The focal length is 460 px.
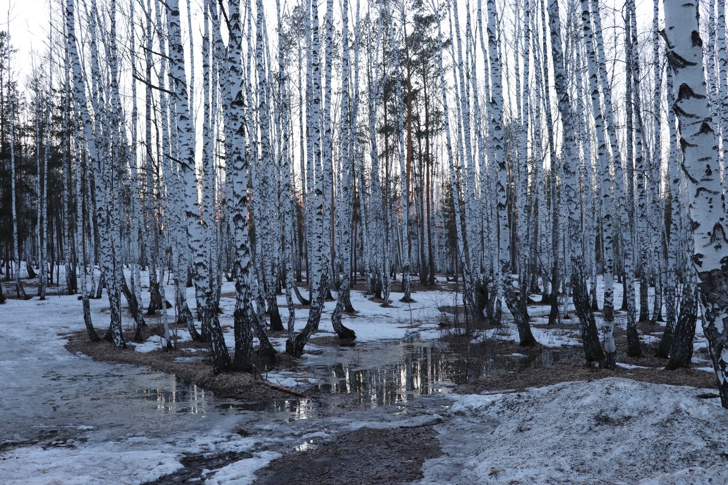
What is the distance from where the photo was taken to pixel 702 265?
384 cm

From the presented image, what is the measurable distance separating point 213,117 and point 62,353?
1177 centimetres

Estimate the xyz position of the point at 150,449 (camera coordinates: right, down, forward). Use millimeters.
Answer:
(-2304, 2232, 4930)

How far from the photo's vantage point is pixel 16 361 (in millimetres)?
10008

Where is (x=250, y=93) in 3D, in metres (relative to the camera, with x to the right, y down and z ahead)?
(-4.47, -5.91, 18.08)

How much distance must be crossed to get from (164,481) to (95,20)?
1253 cm

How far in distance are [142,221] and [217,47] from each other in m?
21.3

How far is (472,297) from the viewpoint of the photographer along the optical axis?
14680 millimetres

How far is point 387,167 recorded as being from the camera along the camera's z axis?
2859 centimetres

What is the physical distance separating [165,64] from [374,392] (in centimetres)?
1166

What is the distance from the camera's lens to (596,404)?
445cm

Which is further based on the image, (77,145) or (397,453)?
(77,145)

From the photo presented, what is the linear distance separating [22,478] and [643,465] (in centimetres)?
515

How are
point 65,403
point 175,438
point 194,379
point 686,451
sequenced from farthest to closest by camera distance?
1. point 194,379
2. point 65,403
3. point 175,438
4. point 686,451

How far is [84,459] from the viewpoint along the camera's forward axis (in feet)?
14.9

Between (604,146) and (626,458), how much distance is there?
232 inches

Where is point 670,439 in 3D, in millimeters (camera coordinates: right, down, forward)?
(2420, 1558, 3611)

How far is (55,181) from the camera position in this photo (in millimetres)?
31062

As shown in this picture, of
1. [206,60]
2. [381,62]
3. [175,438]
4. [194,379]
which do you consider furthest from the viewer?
[381,62]

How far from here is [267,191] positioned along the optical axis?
15977 mm

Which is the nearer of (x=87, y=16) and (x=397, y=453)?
(x=397, y=453)

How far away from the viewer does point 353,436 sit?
5301 millimetres

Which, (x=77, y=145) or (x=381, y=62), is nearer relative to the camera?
(x=77, y=145)
